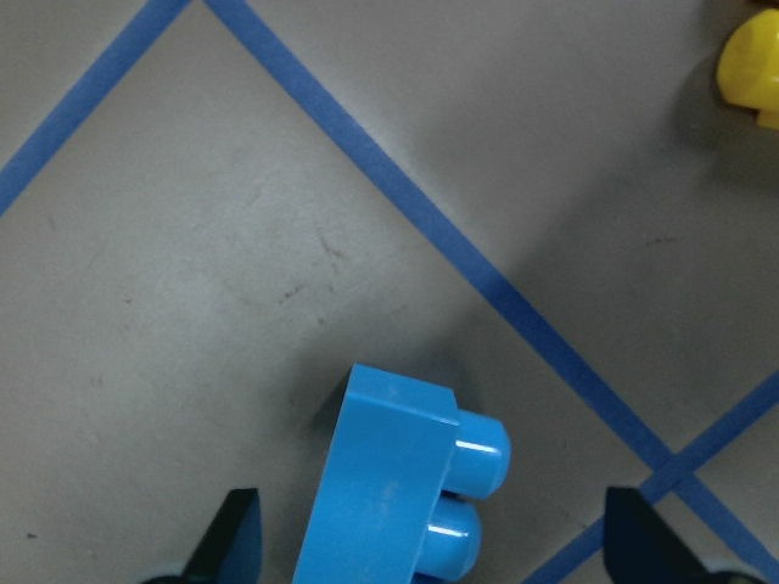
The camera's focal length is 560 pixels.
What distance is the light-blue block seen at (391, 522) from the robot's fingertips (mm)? 30
